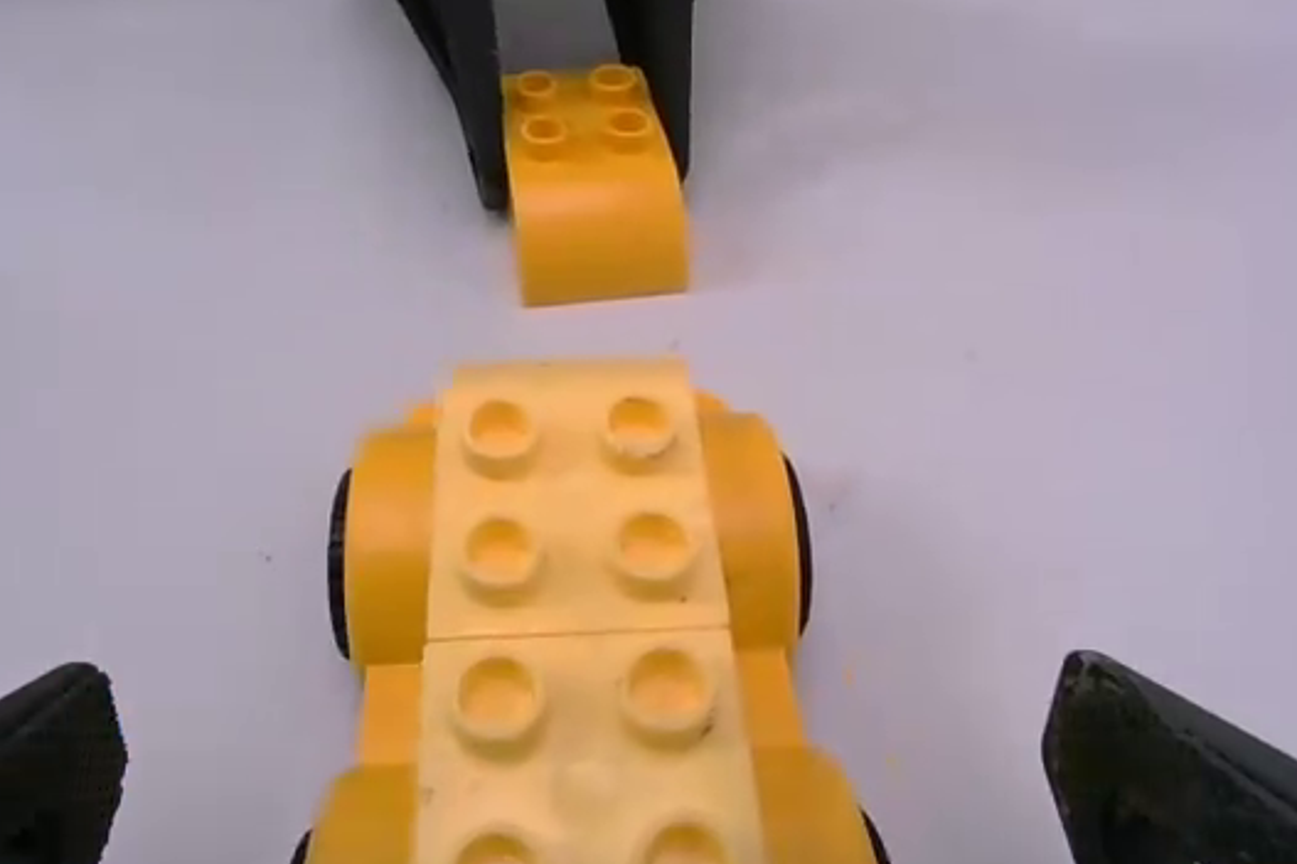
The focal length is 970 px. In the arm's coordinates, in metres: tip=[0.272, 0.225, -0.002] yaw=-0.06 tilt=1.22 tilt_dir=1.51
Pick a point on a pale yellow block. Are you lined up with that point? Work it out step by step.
Pale yellow block: pixel (574, 510)
Going straight down, the gripper lands at: (581, 714)
Offset right in the image ≈ -0.001 m
Offset up in the image ≈ 0.022 m
Image right, in the arm's axes = (cos(yaw), sin(yaw)) = (cos(-0.06), sin(-0.06)) = (0.998, -0.060)
Image up, in the arm's axes = (-sin(yaw), cos(yaw)) = (0.060, 0.998)
Move = offset right * image right + offset up * image up = -0.001 * (0.998, -0.060) + 0.022 * (0.060, 0.998) = (0.000, 0.022) m
Goal = tip + move = (0.272, 0.225) + (0.000, 0.022) = (0.272, 0.247) m
Length of the move = sqrt(0.000^2 + 0.022^2) = 0.022 m
Lined up (within 0.02 m)? 0.022 >= 0.02, so no
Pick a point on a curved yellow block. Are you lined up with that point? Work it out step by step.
Curved yellow block: pixel (596, 183)
Going straight down, the gripper lands at: (581, 714)
Offset right in the image ≈ 0.004 m
Offset up in the image ≈ 0.108 m
Image right, in the arm's axes = (cos(yaw), sin(yaw)) = (cos(-0.06), sin(-0.06)) = (0.998, -0.060)
Image up, in the arm's axes = (-sin(yaw), cos(yaw)) = (0.060, 0.998)
Move = offset right * image right + offset up * image up = 0.004 * (0.998, -0.060) + 0.108 * (0.060, 0.998) = (0.010, 0.108) m
Goal = tip + move = (0.272, 0.225) + (0.010, 0.108) = (0.282, 0.333) m
Length of the move = sqrt(0.010^2 + 0.108^2) = 0.108 m
Lined up (within 0.02 m)? 0.108 >= 0.02, so no
